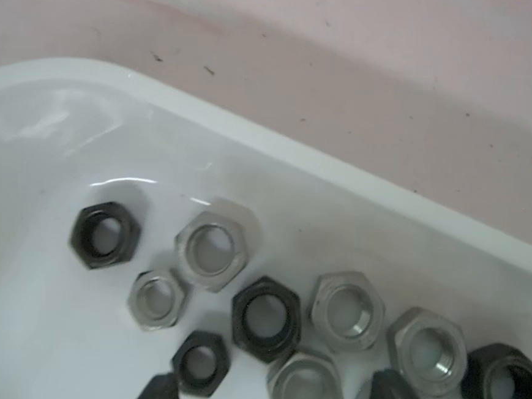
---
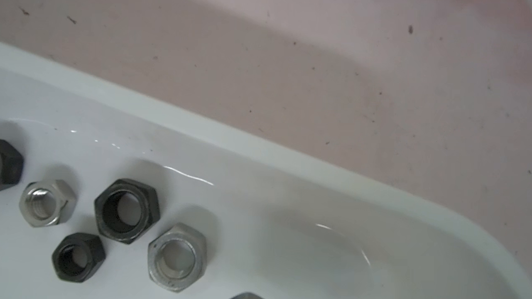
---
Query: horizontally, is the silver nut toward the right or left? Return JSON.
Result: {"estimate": "left"}
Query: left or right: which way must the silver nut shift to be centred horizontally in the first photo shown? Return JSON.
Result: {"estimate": "left"}
